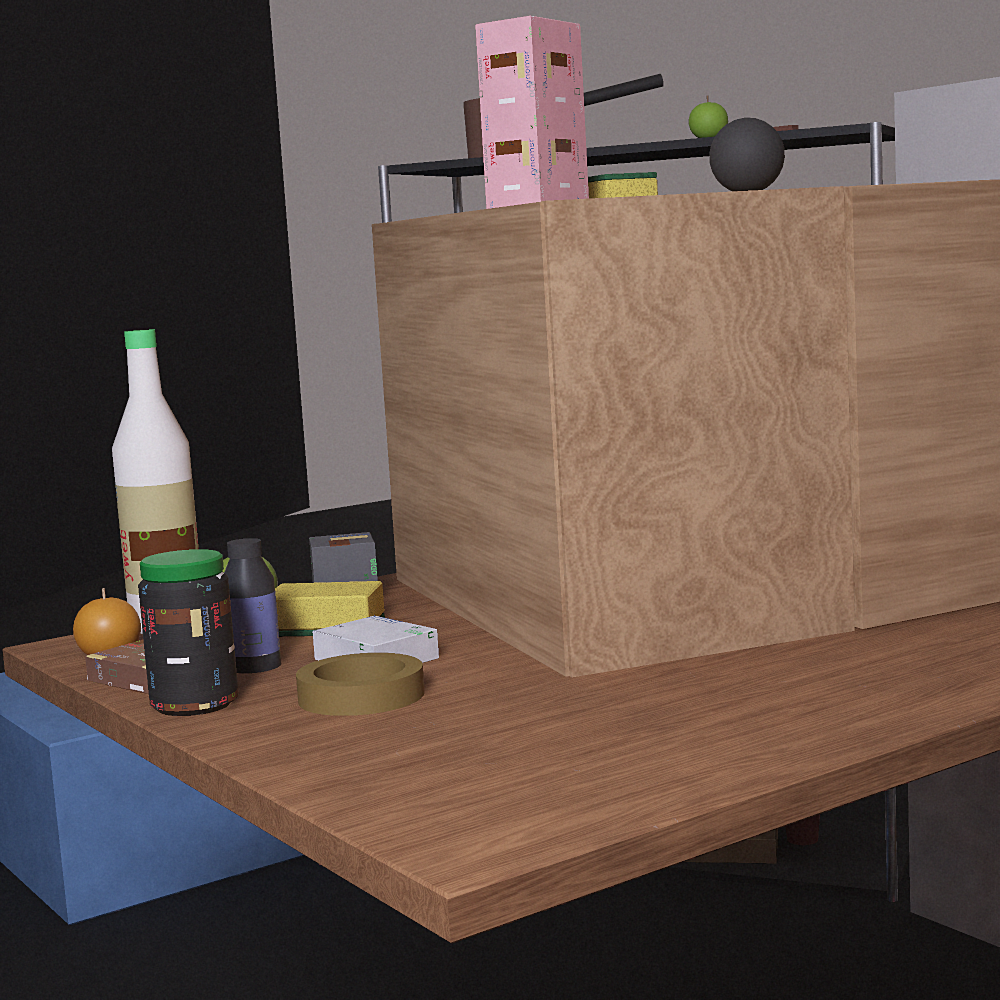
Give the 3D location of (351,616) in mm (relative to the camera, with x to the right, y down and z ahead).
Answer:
(-143, 112, 1511)

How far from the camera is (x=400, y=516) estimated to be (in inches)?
67.82

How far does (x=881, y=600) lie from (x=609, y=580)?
0.887ft

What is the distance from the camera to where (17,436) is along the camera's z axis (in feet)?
16.591

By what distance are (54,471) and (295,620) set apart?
3926 mm

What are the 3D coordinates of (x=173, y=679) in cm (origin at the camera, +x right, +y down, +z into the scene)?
(-26.3, 14.5, 126.3)

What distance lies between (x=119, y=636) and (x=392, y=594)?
0.334 metres

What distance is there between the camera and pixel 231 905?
2579mm

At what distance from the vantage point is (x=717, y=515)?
1.350 m

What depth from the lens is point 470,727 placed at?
1.197 m

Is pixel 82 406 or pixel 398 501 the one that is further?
pixel 82 406

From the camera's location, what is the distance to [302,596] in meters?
1.519

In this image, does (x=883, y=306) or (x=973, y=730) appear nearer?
(x=973, y=730)

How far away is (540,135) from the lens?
149.3 centimetres

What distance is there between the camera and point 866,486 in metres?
1.392

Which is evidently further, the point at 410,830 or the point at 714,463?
the point at 714,463

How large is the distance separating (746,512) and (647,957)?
1.150 meters
